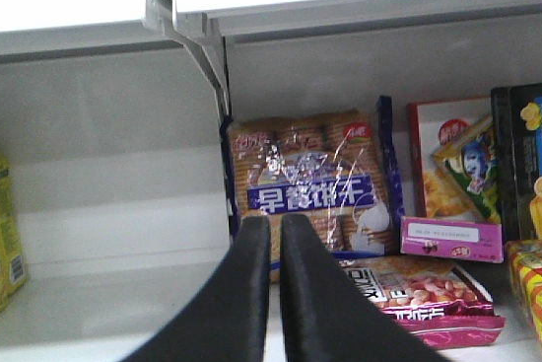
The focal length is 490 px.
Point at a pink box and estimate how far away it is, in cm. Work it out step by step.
Location: (435, 238)
Opposite edges: (451, 257), (454, 220)
Size in pixels = sqrt((454 - 451)^2 + (257 - 220)^2) = 37 px
Actual size: about 3.3 cm
Distance = focal length * actual size / size in pixels = 490 * 3.3 / 37 = 43.7 cm
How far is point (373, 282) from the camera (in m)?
0.42
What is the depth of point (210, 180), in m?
0.62
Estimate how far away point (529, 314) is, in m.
0.37
